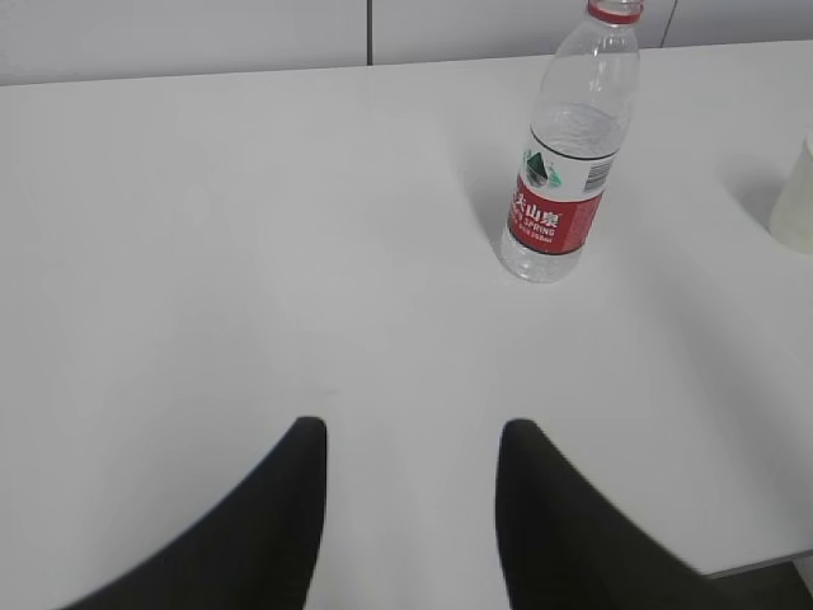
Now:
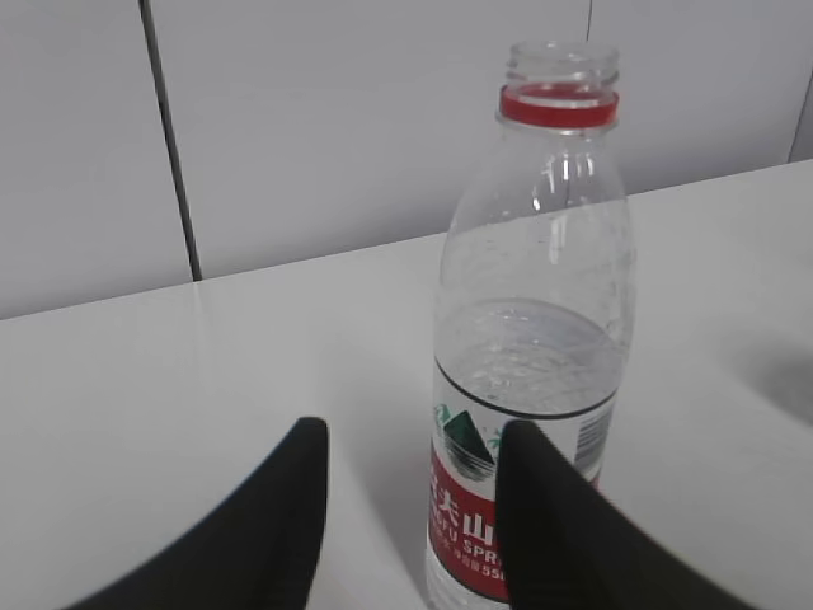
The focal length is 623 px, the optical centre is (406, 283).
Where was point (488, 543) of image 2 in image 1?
[536, 220]
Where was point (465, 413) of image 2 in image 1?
[539, 153]
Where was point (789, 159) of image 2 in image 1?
out of view
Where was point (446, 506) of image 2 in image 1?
[520, 201]
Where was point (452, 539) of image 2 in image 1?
[519, 218]
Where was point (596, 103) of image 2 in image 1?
[629, 12]
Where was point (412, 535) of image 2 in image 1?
[496, 231]
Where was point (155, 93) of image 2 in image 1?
out of view
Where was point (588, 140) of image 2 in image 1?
[622, 29]
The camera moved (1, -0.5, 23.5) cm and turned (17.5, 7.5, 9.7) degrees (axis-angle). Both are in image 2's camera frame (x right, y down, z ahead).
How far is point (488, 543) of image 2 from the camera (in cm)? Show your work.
Same point in image 1: (536, 220)
Lens distortion: small
Corrected for the turn = (536, 220) rotated by (-17.5, -7.5, -9.7) degrees = (457, 397)
Disparity in y = 397 − 543 = -146 px
Pixels from centre = 397 − 283 = 114 px
Depth = (focal length × move down − pixels from centre × move ahead) / disparity = (623 × (-0.5) − 114 × 23.5) / (-146) = (-311.5 − 2679) / (-146) = -2990.5 / (-146) = 20.5 cm
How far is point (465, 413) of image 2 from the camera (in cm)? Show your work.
Same point in image 1: (539, 153)
Lens distortion: small
Corrected for the turn = (539, 153) rotated by (-17.5, -7.5, -9.7) degrees = (447, 332)
Disparity in y = 332 − 413 = -81 px
Pixels from centre = 332 − 283 = 49 px
Depth = (focal length × move down − pixels from centre × move ahead) / disparity = (623 × (-0.5) − 49 × 23.5) / (-81) = (-311.5 − 1151.5) / (-81) = -1463 / (-81) = 18.1 cm
